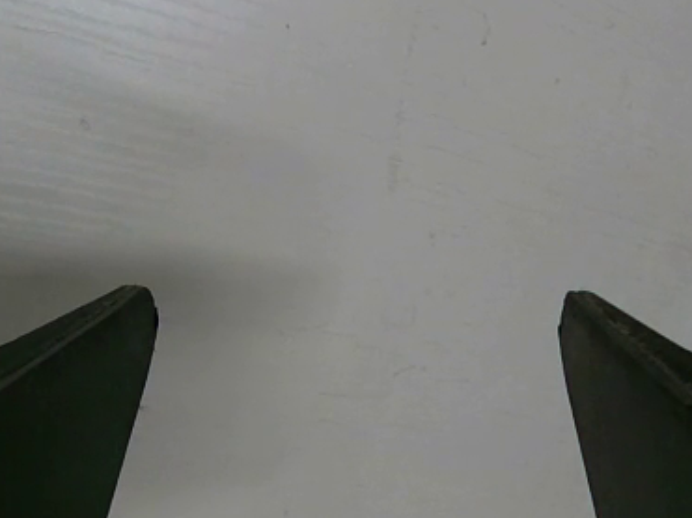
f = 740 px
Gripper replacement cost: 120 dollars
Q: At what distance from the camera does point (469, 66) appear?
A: 25.7 cm
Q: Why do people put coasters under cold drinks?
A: Coasters keep moisture from the glass from marking the furniture.
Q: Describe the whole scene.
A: A pale, greyish-white surface with faint scratches and small specks fills the view. Two dark gripper fingers reach in from the lower left and lower right, with nothing between them. A soft shadow falls across the left side.
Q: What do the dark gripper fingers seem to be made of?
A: Possibly plastic or rubber
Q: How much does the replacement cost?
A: 120 dollars
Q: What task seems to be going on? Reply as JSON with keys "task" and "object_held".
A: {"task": "unclear; the open gripper is over an empty surface", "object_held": null}
